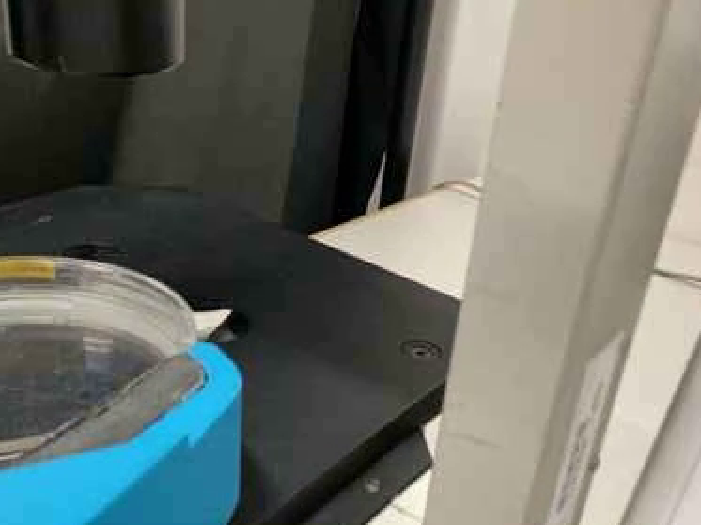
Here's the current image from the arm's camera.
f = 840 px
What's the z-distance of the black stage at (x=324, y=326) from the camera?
258 mm

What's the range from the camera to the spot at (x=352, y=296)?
277 mm

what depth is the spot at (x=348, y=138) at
1049 mm

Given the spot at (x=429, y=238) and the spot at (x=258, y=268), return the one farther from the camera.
the spot at (x=429, y=238)

